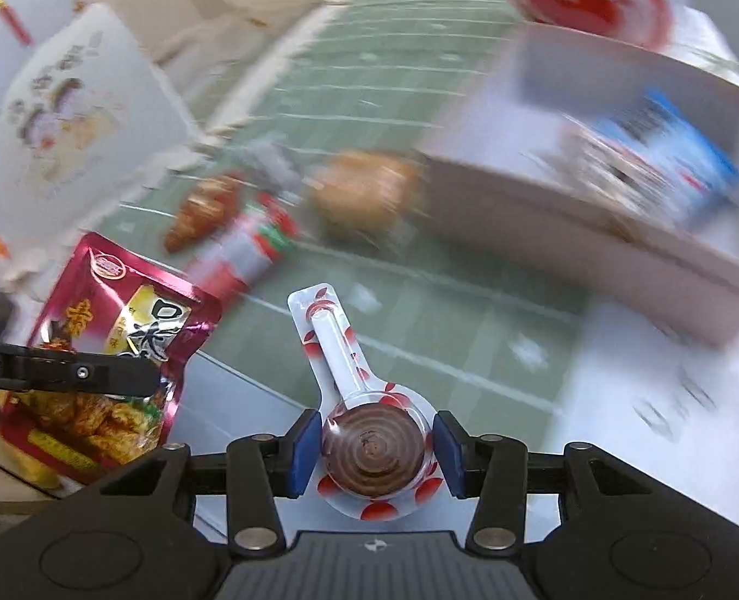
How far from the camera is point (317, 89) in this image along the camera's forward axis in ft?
1.307

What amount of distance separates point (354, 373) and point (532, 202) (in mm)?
114

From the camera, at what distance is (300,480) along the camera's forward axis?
9.3cm

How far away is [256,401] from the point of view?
23.0cm

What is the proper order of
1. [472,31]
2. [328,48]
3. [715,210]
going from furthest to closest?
[328,48]
[472,31]
[715,210]

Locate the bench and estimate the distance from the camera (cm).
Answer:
[479,316], 21.6 cm

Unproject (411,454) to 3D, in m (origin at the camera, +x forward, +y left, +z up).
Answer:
(0.125, -0.014, -0.050)

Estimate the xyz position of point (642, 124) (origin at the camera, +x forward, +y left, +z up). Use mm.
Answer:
(204, -178, 119)

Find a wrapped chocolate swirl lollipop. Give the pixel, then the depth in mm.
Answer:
[370, 444], 126 mm

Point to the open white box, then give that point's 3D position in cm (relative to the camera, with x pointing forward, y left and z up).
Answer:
(604, 249), at (17.0, -11.2, 2.6)

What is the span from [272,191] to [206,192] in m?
0.062

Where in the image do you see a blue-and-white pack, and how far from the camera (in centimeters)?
[669,157], 19.3 centimeters

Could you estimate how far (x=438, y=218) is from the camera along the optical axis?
0.231 meters

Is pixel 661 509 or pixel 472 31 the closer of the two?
pixel 661 509

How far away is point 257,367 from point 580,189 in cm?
21.0

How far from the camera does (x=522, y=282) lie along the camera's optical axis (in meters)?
0.219

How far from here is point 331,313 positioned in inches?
6.75

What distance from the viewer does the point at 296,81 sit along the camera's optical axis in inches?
16.74

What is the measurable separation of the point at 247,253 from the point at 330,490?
0.612 ft

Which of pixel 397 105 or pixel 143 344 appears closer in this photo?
pixel 143 344

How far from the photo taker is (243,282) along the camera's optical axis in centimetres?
26.9
